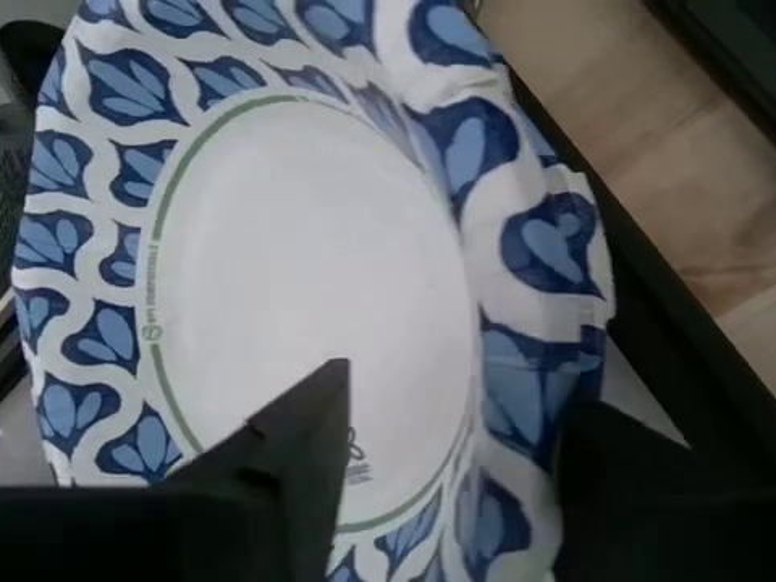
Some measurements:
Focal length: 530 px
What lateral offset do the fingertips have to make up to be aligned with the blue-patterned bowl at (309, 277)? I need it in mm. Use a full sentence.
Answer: The lateral move that lines the hand up with the blue-patterned bowl at (309, 277) is 33 mm left.
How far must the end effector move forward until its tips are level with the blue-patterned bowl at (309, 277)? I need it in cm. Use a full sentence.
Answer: The fingertips would draw level with the blue-patterned bowl at (309, 277) after a forward move of 6.1 cm.
